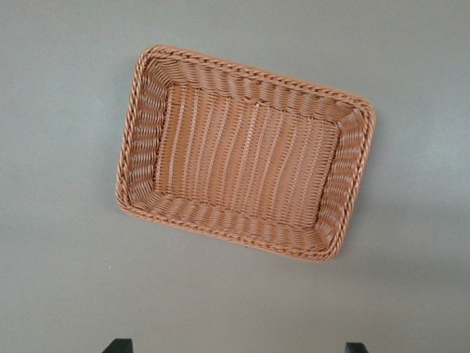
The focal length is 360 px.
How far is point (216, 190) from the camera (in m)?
0.58
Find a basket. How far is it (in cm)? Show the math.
Location: (243, 154)
Edge pixels: (125, 124), (358, 183)
Span in the image = √((358 − 125)² + (183 − 124)²) = 240 px
Real span ≈ 34.5 cm
Depth = focal length × real span / span in the image = 360 × 34.5 / 240 = 51.8 cm
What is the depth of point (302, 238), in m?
0.58
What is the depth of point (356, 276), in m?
0.61
